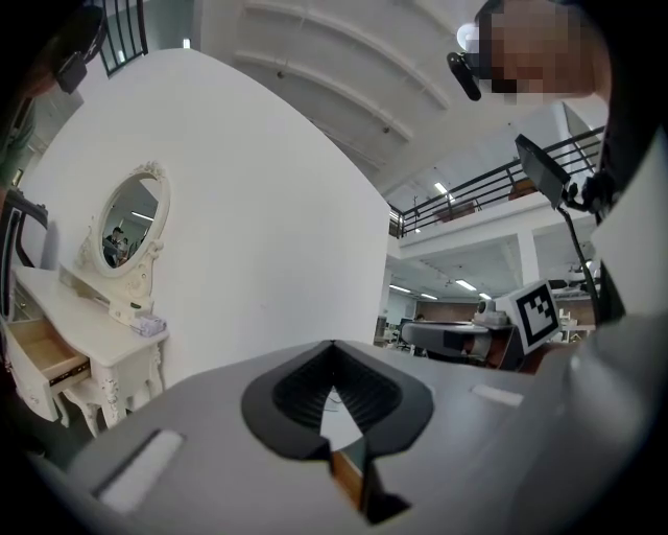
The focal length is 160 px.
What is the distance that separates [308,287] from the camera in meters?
0.899

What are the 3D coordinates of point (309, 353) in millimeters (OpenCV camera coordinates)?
(-14, 51, 86)

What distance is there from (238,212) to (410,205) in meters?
6.961

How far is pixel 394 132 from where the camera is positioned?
3.632m

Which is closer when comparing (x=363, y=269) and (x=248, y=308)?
(x=248, y=308)

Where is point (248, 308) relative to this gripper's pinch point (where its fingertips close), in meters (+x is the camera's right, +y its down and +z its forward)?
(-0.438, 0.159, 0.634)

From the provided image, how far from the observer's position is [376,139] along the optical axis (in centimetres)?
400.4

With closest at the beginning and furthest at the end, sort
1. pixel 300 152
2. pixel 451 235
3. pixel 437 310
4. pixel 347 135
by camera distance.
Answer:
1. pixel 300 152
2. pixel 451 235
3. pixel 347 135
4. pixel 437 310

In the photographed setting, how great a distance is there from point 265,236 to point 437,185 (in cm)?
576.8

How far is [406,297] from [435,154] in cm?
468.9

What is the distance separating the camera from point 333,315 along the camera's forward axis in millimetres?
947

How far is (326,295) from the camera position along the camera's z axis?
3.091 feet

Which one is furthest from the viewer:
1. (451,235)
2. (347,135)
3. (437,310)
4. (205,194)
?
(437,310)

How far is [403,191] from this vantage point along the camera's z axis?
18.199 feet

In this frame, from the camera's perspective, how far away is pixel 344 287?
3.296ft

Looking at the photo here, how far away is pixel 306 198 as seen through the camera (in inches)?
37.88

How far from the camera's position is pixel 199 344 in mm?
607

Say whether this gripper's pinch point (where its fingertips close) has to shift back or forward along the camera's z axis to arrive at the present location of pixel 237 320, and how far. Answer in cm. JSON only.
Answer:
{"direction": "forward", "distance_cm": 60.0}

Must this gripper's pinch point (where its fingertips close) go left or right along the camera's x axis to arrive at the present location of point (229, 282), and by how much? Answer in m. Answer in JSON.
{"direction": "left", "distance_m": 0.532}

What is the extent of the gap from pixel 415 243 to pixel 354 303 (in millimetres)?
2631

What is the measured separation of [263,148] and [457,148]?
13.941 feet

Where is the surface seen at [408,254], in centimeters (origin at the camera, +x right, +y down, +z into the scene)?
(160.8, -27.9, 315.1)

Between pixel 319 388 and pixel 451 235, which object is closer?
pixel 319 388

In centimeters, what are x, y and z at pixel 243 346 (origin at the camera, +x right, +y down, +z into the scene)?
(-45.8, 40.7, 70.3)

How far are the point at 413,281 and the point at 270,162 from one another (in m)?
5.286

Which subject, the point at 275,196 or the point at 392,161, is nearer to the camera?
the point at 275,196

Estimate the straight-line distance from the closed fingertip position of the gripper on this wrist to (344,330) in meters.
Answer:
0.930
